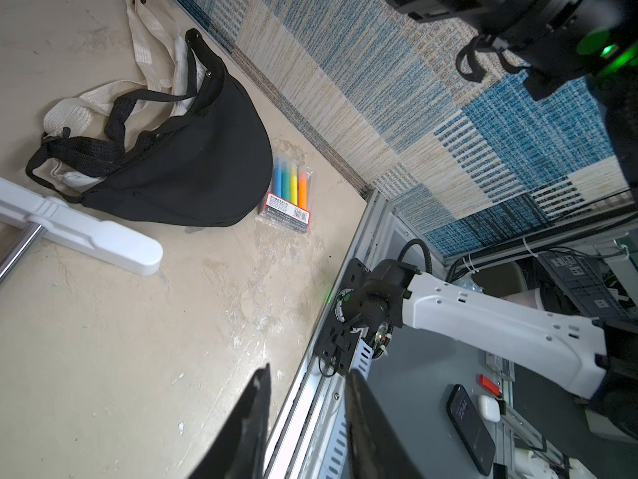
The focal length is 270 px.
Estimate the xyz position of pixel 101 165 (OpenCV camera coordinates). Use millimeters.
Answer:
(-259, -82, 308)

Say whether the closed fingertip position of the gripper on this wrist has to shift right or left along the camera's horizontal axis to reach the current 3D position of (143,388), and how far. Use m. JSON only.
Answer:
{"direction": "left", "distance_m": 0.198}

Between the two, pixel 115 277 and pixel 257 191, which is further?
pixel 257 191

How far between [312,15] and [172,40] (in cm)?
25.4

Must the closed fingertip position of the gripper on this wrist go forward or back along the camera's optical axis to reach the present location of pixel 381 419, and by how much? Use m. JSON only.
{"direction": "back", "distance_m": 0.029}

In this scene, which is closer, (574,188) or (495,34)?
(495,34)

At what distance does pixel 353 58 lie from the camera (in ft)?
1.66

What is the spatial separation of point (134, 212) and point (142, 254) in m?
0.05

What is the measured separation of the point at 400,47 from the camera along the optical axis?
18.15 inches

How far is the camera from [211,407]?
33.6 cm

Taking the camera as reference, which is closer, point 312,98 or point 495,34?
point 495,34

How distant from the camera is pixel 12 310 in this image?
0.852 ft

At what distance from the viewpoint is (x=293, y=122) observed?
2.156 ft

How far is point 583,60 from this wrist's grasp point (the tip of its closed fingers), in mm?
265

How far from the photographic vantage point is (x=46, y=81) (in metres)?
0.33

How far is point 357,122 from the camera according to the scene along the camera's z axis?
0.59 m

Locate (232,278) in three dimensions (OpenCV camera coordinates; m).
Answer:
(-0.132, 0.054, 0.400)

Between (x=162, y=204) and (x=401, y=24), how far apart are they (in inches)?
17.99

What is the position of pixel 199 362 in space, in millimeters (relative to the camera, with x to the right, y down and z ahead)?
(-154, 147, 343)

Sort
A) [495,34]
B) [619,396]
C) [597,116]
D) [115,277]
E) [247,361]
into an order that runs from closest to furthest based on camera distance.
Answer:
[495,34] < [619,396] < [115,277] < [247,361] < [597,116]

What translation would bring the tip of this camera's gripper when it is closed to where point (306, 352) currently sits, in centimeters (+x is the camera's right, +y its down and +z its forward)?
(-1.9, 12.1, 33.7)

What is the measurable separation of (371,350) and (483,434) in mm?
342

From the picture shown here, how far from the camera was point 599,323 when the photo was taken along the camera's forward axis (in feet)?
0.98

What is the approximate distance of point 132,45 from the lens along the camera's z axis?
0.42 m

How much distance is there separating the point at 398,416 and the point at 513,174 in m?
0.48

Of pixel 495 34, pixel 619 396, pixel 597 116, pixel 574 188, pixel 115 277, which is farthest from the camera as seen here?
pixel 574 188

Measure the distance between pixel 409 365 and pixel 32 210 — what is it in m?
0.61
